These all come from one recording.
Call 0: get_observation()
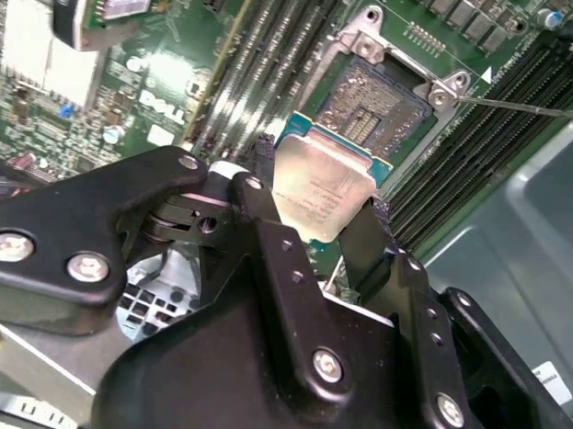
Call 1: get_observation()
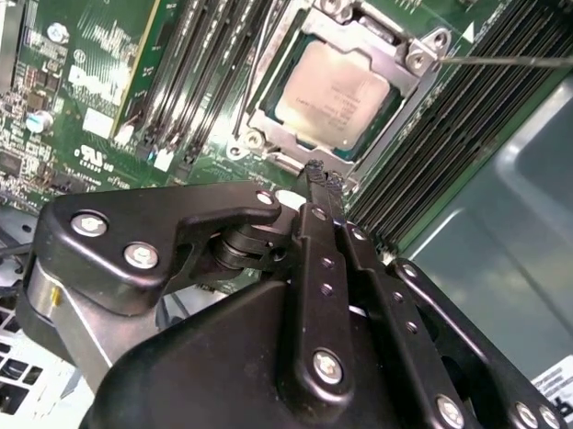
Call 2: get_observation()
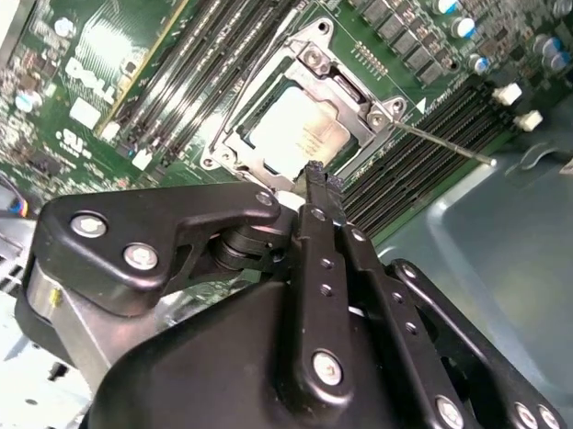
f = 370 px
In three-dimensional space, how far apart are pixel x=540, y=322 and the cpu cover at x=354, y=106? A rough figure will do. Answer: Approximately 13cm.
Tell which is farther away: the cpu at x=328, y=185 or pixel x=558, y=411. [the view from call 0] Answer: The cpu at x=328, y=185.
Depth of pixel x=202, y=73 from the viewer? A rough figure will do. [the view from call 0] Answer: Approximately 19cm.
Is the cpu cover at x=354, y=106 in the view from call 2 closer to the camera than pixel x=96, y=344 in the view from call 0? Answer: No.
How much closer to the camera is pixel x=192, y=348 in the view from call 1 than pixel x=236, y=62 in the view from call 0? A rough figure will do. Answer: 13cm.
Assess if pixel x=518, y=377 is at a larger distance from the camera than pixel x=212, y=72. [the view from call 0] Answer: No.
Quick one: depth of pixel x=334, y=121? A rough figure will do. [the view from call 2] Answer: Approximately 19cm.
